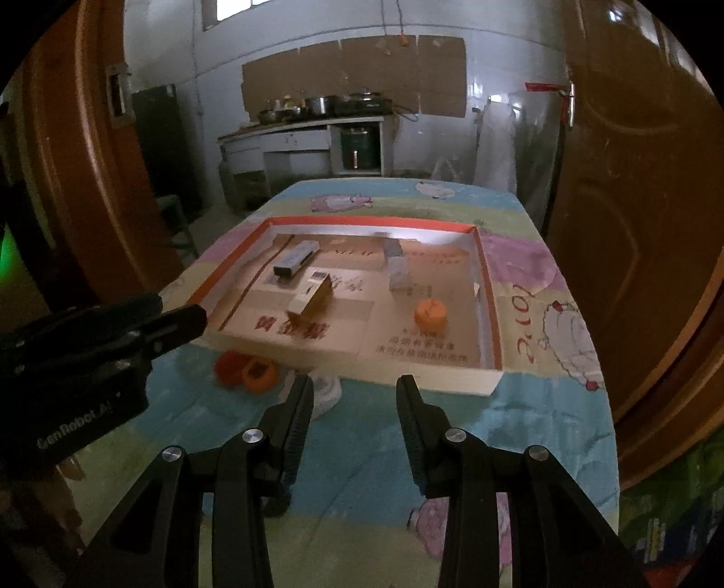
**Question:** Work out how far the surface at 301,136 is from the surface at 154,285.
**Answer:** Approx. 156 cm

**Question:** How far back from the lens is the surface at 154,285?
**Answer:** Approx. 33 cm

**Question:** Estimate, in the real 3D scene, the distance from the surface at 495,97 to the surface at 306,453.
**Answer:** Approx. 225 cm

**Question:** What distance is the surface at 402,92 from the camera at?
**Answer:** Approx. 153 cm

